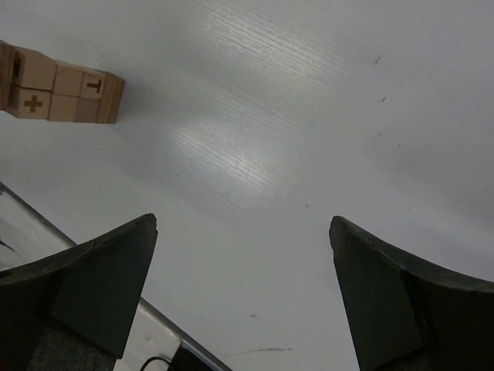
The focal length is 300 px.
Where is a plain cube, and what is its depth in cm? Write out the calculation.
Location: (35, 69)
Opposite edges: (31, 88), (36, 51)
Span in pixels = sqrt((36 - 31)**2 + (88 - 51)**2) = 37 px
Real span ~ 3.6 cm
Distance from the camera = focal length * real span / span in pixels = 300 * 3.6 / 37 = 29.2 cm
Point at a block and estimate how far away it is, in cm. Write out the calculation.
Location: (69, 73)
Opposite edges: (65, 95), (70, 64)
Span in pixels = sqrt((70 - 65)**2 + (95 - 64)**2) = 31 px
Real span ~ 3.2 cm
Distance from the camera = focal length * real span / span in pixels = 300 * 3.2 / 31 = 31.0 cm
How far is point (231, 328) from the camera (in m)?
0.382
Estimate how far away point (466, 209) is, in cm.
26.2
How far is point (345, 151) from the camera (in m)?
0.292
